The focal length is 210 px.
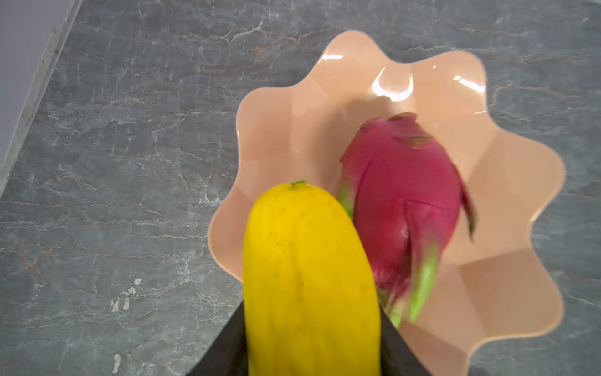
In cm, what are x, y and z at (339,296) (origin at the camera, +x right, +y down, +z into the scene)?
(1.1, 3.2, 6.5)

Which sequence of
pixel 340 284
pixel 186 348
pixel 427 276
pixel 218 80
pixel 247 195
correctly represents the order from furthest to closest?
pixel 218 80, pixel 186 348, pixel 247 195, pixel 427 276, pixel 340 284

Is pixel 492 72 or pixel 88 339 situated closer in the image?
pixel 88 339

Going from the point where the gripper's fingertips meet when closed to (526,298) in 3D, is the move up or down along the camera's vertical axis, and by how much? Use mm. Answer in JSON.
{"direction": "down", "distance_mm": 25}

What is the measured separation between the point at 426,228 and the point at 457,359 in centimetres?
10.7

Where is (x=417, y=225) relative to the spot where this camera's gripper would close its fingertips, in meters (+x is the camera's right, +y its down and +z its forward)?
(0.067, -0.029, 0.028)

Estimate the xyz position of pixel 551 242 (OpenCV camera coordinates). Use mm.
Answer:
(255, 55, 216)

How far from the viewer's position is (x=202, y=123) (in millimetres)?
231

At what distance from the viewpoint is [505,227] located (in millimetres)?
168

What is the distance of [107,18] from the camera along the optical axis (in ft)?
0.81

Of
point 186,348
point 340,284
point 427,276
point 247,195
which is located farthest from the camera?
point 186,348

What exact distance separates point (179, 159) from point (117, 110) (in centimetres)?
8.9

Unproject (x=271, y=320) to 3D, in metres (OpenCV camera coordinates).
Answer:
(-0.009, 0.039, 0.064)

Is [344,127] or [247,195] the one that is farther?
[344,127]

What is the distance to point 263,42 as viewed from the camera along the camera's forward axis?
0.805 feet

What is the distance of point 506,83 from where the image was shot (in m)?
0.24

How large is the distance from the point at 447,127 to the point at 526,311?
139 millimetres

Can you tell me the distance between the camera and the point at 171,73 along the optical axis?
23.9 centimetres

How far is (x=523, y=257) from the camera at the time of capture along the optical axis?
0.16 meters

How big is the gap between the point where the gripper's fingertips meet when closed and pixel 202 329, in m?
0.16

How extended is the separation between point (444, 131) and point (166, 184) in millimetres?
275

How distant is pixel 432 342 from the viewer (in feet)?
0.54

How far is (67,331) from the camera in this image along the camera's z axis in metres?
0.20

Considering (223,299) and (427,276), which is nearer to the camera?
(427,276)

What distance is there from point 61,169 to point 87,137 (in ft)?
0.13

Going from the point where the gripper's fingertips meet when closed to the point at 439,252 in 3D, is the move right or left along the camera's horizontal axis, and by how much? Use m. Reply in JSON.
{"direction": "right", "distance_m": 0.081}

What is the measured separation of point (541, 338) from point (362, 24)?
357 mm
